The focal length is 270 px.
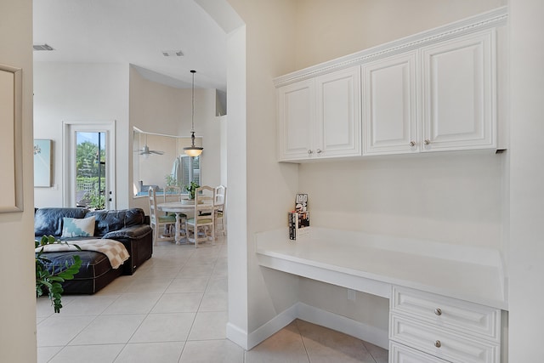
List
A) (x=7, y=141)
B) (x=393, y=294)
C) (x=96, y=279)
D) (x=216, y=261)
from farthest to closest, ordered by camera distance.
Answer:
(x=216, y=261) → (x=96, y=279) → (x=393, y=294) → (x=7, y=141)

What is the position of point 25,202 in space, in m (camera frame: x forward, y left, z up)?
(1.07, 0.97, -0.08)

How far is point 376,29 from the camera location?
7.18 feet

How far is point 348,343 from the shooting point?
87.7 inches

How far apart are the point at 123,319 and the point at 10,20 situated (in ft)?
8.41

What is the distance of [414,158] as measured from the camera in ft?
6.64

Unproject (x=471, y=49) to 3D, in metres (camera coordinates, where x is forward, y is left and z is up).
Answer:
(1.50, -1.10, 0.73)

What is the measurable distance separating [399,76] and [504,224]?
42.7 inches

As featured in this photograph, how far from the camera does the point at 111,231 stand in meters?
4.18

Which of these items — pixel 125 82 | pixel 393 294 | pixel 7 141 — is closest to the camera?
pixel 7 141

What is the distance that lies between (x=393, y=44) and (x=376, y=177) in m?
0.97

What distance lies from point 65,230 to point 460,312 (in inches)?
192

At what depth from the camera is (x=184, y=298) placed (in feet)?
10.1

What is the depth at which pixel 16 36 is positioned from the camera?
1.04 m

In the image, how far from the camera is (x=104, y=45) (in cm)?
471

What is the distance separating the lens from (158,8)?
3.59 meters

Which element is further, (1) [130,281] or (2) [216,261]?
(2) [216,261]

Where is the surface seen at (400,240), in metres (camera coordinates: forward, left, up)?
(2.07, -0.98, -0.45)

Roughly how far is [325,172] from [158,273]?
9.50 ft

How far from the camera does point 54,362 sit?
2000 millimetres

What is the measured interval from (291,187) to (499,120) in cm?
161

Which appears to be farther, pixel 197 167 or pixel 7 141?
pixel 197 167
